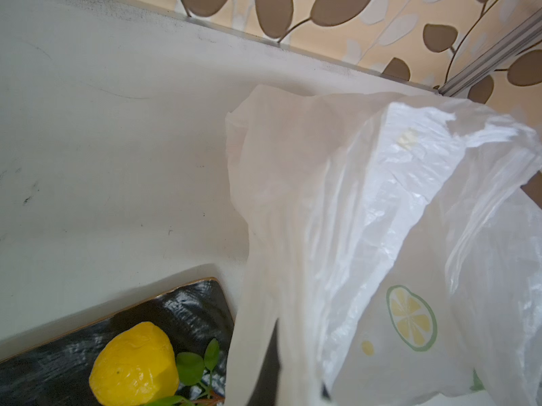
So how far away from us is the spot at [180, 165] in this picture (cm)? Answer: 29.8 cm
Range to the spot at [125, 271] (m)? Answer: 0.248 m
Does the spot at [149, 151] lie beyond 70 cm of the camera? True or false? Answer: false
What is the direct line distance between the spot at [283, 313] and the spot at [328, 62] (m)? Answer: 0.491 m
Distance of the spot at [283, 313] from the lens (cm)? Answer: 8.4 cm
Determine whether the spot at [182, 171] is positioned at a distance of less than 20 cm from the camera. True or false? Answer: false
